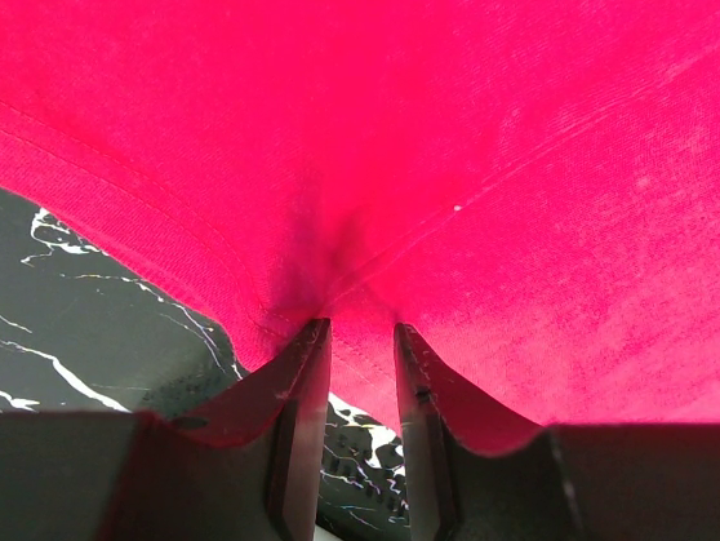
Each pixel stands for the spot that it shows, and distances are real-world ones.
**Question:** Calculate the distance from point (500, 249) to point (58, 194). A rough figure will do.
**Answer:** 5 inches.

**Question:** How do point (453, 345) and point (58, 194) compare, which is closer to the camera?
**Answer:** Point (58, 194).

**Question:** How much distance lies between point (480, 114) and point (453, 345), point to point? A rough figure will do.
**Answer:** 3 inches.

